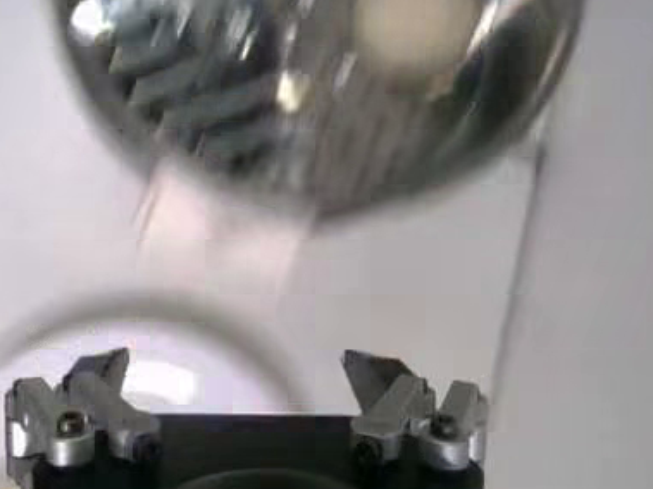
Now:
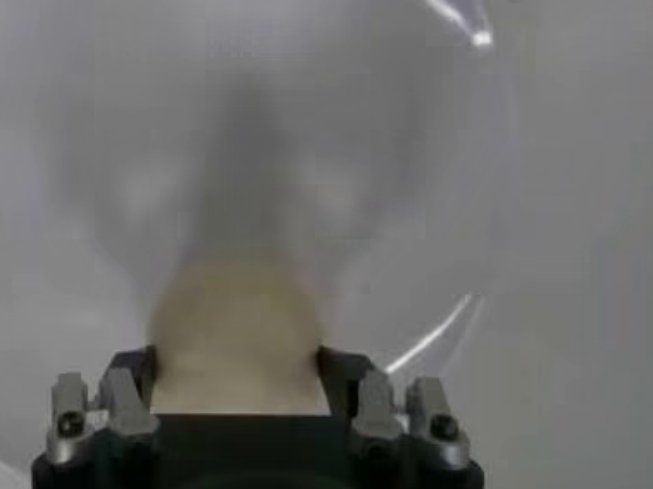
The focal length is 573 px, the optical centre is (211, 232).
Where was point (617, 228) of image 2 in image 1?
out of view
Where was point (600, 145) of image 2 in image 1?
out of view
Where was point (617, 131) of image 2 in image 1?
out of view
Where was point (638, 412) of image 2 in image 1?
out of view
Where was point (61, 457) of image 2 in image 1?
on the gripper
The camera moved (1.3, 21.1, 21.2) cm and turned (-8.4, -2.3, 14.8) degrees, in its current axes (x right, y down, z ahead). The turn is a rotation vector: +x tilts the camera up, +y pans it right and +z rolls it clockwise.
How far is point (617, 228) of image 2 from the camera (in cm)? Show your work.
In image 1: out of view, so can't triangulate
Estimated depth ≈ 31.7 cm
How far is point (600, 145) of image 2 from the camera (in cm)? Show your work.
In image 1: out of view, so can't triangulate
Estimated depth ≈ 31.0 cm
